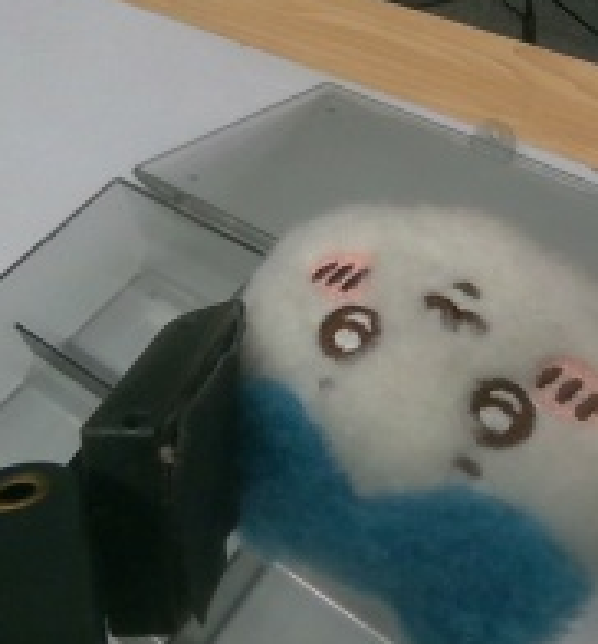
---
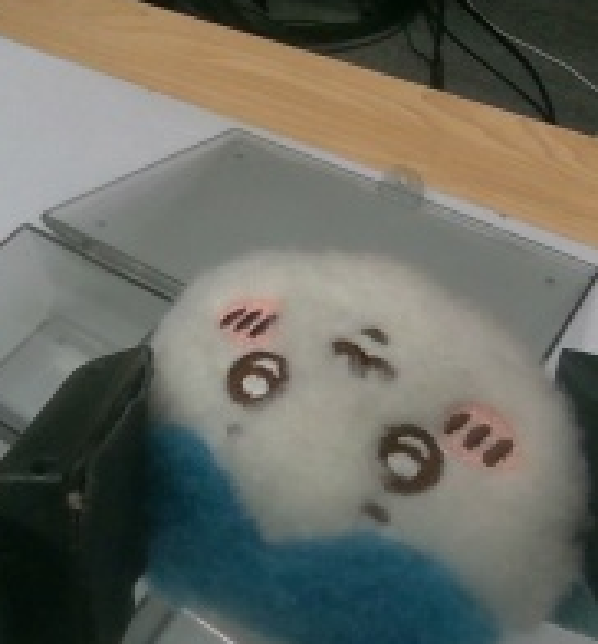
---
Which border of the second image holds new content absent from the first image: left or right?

right

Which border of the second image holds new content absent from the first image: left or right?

right

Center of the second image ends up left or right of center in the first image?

right

